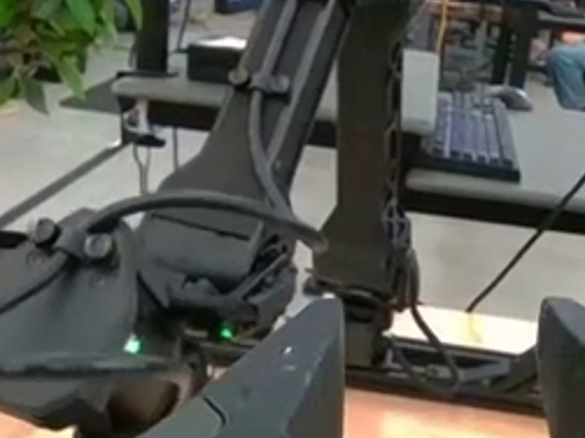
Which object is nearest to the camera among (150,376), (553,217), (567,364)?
(567,364)

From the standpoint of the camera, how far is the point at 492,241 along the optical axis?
303.6 cm

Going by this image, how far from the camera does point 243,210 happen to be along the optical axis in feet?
1.16

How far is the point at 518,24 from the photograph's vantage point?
3338 mm

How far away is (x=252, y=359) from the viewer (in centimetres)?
8.5

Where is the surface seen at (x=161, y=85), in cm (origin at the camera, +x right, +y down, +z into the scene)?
(-18.5, -19.4, 111.7)

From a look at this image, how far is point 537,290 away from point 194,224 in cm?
257.0

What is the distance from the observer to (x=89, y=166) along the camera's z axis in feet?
12.01

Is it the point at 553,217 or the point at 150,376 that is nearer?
the point at 150,376

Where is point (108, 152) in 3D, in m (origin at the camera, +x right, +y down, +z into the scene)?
(-0.907, -0.334, 3.898)

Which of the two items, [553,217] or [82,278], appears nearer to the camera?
[82,278]

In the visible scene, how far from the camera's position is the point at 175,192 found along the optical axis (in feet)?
1.15

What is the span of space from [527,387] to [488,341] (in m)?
0.10

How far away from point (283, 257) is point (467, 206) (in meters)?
0.74

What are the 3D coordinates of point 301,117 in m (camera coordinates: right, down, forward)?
(0.006, -0.053, 0.393)

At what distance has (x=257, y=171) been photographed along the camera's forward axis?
370 millimetres

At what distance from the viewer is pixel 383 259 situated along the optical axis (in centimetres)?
61.9

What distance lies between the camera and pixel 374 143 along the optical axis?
22.01 inches

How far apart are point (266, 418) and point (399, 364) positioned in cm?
64.6

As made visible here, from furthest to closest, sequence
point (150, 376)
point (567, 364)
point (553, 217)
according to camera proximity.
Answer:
point (553, 217) > point (150, 376) > point (567, 364)

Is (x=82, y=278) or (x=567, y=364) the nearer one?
(x=567, y=364)

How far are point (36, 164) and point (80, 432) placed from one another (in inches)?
140.06

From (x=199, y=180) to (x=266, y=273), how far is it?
6.1cm
